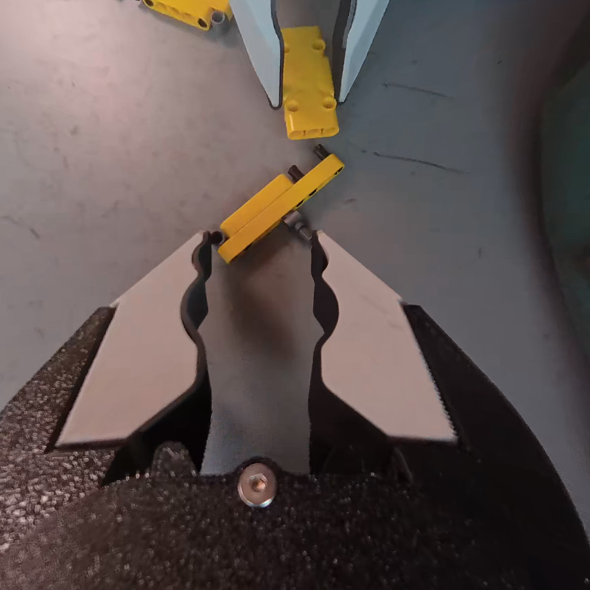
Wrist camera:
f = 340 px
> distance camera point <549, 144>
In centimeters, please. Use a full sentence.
Looking through the camera, point <549, 144> is about 15 cm away.
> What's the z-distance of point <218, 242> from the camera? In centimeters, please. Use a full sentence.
Seen from the camera, point <218, 242> lies at a depth of 16 cm.
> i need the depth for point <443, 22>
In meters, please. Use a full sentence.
From where the picture was taken, point <443, 22> is about 0.17 m away.
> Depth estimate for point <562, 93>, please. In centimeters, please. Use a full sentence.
Point <562, 93> has a depth from the camera of 15 cm.
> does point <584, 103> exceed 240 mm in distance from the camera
no
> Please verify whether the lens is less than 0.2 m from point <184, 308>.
yes
